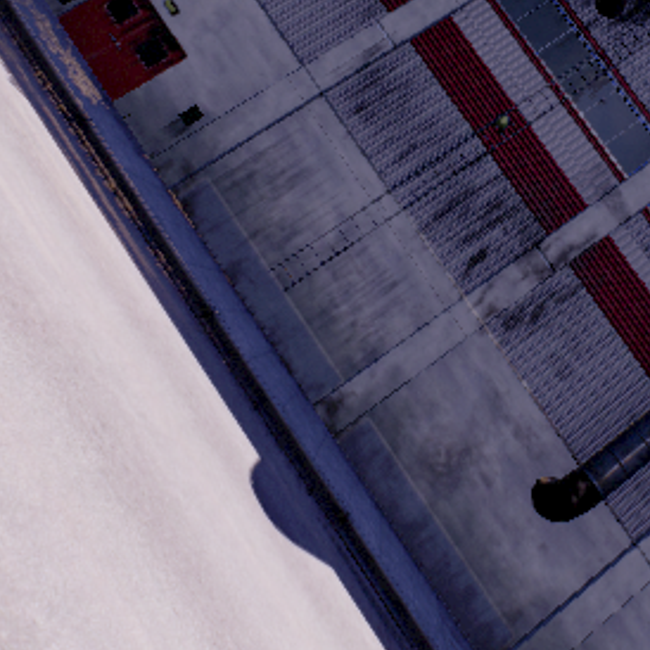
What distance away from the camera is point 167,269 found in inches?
657

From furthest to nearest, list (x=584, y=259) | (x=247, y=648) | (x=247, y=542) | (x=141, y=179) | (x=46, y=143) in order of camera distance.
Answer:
(x=584, y=259) → (x=141, y=179) → (x=46, y=143) → (x=247, y=542) → (x=247, y=648)

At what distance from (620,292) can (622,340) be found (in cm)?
133

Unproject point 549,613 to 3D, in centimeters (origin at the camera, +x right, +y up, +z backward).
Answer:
(604, -737, -2113)

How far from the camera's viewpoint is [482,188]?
69.2ft

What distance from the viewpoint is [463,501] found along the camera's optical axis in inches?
838

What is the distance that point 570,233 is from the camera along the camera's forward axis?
20694mm

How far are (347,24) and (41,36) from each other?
7.95 meters

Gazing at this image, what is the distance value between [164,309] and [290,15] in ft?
36.3

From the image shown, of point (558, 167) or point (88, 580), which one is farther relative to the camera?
point (558, 167)

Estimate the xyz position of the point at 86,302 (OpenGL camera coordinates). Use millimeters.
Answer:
(-3074, 439, -11236)

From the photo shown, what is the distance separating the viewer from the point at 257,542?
11746 mm

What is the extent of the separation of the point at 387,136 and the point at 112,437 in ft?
46.3

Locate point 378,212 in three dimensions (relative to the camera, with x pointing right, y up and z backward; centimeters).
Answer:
(154, 322, -2136)

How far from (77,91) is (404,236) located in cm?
892

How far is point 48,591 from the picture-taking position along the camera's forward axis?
6731 mm

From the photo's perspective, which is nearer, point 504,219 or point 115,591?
point 115,591

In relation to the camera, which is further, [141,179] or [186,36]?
[186,36]

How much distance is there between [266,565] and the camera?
453 inches

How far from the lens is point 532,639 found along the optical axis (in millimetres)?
20977

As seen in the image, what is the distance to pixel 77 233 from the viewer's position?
1271 cm

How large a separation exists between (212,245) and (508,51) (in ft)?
33.2

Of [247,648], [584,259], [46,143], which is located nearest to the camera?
[247,648]
